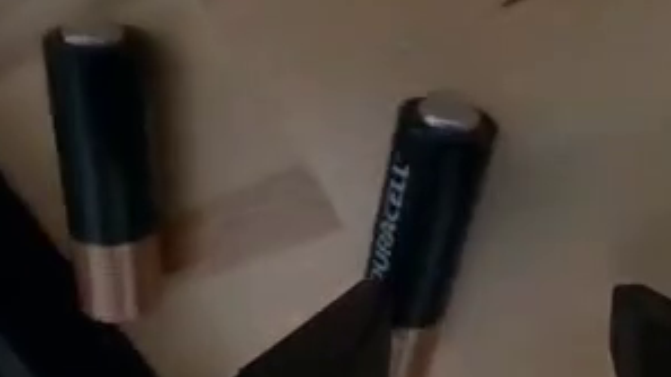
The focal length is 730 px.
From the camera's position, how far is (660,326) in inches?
3.31

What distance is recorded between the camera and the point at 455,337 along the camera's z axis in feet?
0.400

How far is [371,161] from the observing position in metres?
0.111

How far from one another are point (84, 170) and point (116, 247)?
0.57 inches

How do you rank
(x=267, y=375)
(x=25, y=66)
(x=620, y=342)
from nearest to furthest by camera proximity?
(x=267, y=375) < (x=620, y=342) < (x=25, y=66)

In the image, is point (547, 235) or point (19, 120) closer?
point (547, 235)

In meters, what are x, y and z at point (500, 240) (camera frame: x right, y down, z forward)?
(0.026, 0.008, 0.111)

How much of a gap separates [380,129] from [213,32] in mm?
28

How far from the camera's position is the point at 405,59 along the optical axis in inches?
4.04

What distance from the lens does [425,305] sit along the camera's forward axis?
11.3cm

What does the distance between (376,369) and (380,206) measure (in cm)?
2.8

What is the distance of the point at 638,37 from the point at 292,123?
0.169 ft

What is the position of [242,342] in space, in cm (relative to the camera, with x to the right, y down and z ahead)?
(-1.6, 2.8, 13.7)

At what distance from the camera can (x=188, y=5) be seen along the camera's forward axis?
10.9 centimetres

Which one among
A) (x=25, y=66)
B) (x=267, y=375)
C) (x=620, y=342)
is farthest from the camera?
(x=25, y=66)

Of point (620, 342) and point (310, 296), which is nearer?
point (620, 342)

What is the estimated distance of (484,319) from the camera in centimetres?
11.9

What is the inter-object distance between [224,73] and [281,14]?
0.045 feet

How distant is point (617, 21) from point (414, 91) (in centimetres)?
2.9

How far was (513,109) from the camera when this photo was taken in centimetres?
10.1

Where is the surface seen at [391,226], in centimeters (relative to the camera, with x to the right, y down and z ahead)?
(0.9, 0.6, 10.9)

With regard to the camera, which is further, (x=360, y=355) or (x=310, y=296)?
(x=310, y=296)

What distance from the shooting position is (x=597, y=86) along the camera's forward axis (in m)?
0.095
